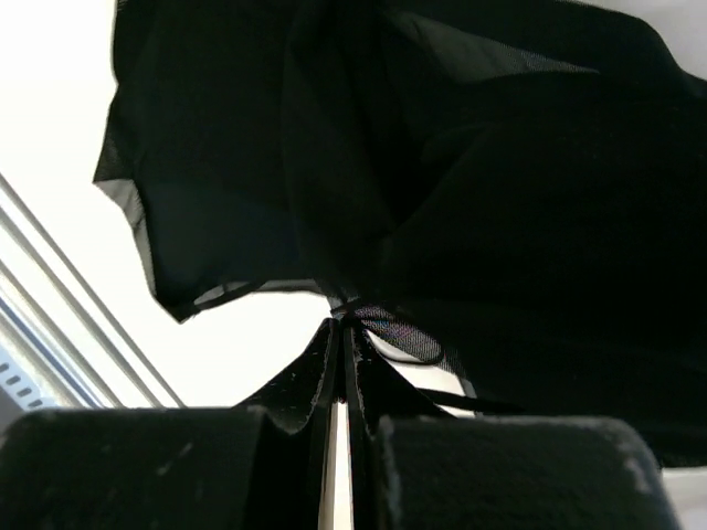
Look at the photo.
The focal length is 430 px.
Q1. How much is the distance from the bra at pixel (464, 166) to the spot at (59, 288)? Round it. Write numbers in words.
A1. Twenty-four centimetres

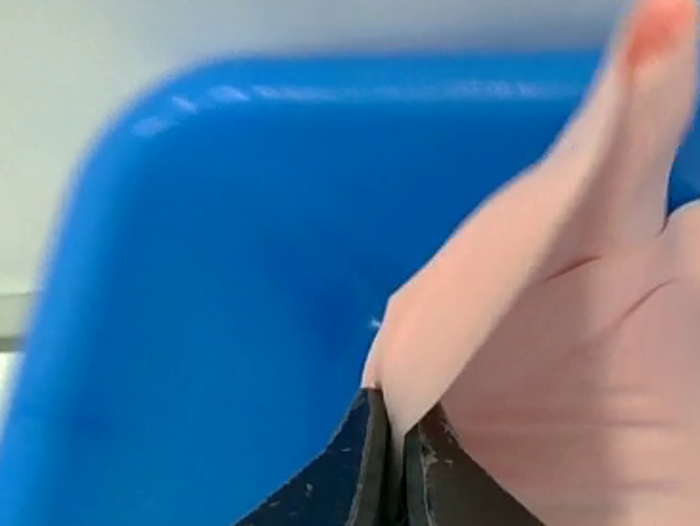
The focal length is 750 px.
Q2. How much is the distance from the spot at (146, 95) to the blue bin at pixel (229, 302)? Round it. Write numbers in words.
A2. Seven centimetres

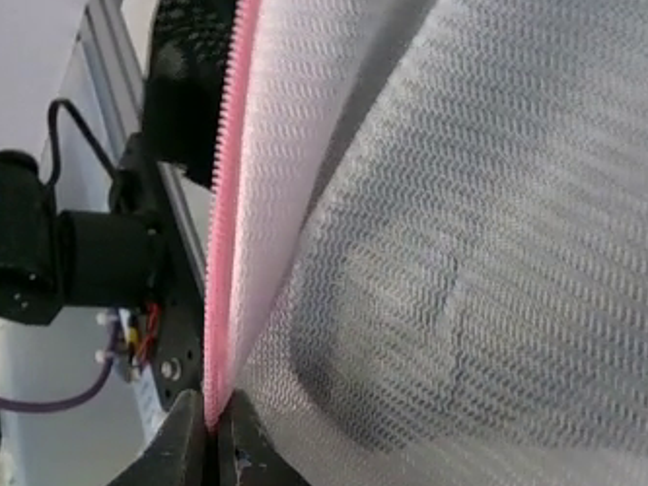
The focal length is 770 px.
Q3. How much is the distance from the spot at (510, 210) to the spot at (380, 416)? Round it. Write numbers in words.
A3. Five centimetres

